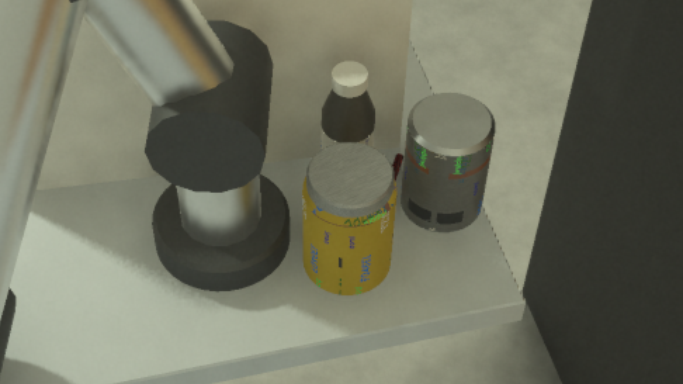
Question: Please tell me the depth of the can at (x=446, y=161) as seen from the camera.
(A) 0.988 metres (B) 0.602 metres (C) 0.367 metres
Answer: (A)

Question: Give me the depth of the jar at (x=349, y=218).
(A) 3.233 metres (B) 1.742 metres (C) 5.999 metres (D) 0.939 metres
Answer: (D)

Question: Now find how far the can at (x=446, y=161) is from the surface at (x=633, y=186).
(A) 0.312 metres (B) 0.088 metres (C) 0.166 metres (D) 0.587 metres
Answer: (D)

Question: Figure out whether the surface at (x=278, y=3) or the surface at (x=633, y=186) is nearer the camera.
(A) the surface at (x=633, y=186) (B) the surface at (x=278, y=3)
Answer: (B)

